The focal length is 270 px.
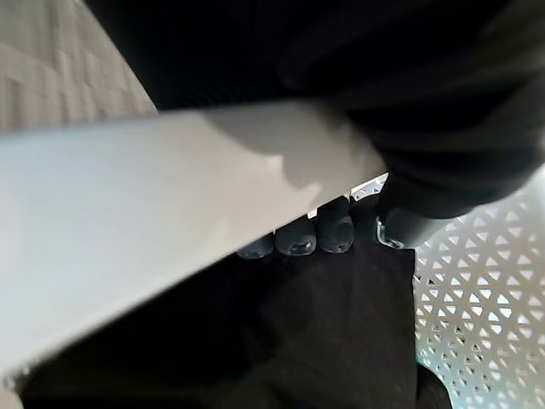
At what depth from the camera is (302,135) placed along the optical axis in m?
0.079

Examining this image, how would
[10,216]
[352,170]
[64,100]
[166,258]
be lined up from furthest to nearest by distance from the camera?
[64,100] → [352,170] → [166,258] → [10,216]

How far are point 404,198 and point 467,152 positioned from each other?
0.027m

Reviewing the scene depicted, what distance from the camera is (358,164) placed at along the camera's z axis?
88 millimetres

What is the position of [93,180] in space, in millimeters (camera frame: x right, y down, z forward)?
(-35, -8, 50)

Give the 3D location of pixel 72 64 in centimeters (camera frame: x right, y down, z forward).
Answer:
(-66.8, -50.7, 86.4)

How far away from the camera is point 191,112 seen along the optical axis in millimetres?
64

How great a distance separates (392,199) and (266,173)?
48 millimetres

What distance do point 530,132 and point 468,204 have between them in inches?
1.16

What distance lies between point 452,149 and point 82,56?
1220mm

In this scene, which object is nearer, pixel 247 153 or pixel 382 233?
pixel 247 153

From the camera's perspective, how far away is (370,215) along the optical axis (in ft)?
0.381

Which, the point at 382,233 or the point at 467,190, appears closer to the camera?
the point at 467,190

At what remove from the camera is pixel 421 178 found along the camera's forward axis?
0.076m

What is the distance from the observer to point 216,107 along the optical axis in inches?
2.62

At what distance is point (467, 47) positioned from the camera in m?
0.042

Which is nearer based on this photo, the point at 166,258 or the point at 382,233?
the point at 166,258

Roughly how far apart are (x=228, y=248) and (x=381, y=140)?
51mm

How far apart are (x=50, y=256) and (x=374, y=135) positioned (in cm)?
7.6

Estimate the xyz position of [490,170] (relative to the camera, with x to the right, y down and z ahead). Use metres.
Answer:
(0.053, -0.012, 0.067)

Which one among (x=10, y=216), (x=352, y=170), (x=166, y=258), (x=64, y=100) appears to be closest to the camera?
(x=10, y=216)

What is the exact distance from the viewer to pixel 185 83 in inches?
2.63

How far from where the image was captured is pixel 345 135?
8.1 centimetres
